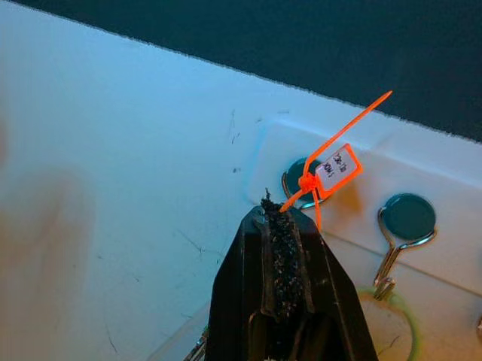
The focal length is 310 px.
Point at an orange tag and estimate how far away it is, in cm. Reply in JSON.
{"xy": [342, 167], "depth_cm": 10.8}
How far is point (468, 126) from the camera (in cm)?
11.9
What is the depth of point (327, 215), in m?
0.128
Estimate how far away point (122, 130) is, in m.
0.157
